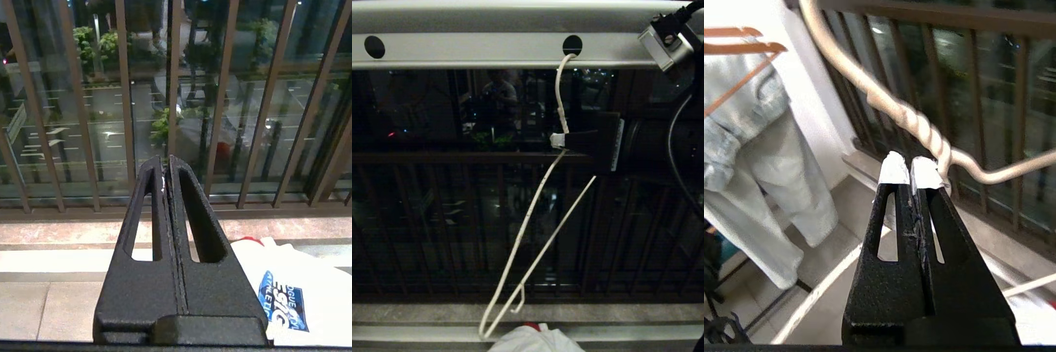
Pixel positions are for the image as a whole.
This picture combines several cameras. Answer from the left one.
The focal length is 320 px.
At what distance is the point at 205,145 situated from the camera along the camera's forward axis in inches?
39.78

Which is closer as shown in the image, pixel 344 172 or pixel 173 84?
pixel 173 84

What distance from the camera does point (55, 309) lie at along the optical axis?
1187 millimetres

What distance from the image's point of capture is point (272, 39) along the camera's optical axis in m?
0.817

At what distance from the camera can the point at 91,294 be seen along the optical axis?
123.2cm

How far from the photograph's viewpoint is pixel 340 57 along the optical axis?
88.7 cm

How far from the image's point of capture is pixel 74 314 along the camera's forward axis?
1.180 metres

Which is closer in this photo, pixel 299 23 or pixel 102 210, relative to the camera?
pixel 299 23

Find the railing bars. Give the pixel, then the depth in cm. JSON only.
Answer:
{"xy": [125, 98], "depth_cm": 86.0}

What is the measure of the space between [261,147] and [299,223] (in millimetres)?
349

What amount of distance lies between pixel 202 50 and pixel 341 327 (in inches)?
30.18

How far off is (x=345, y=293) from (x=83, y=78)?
0.896m

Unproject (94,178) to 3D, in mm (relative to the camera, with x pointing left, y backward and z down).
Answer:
(274, -1043, 6)

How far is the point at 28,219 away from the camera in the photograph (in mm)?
1116

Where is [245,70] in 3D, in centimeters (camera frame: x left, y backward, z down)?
(-17.6, -86.5, -27.5)

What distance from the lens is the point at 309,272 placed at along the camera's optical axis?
980 mm

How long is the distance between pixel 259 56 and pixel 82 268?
970 millimetres
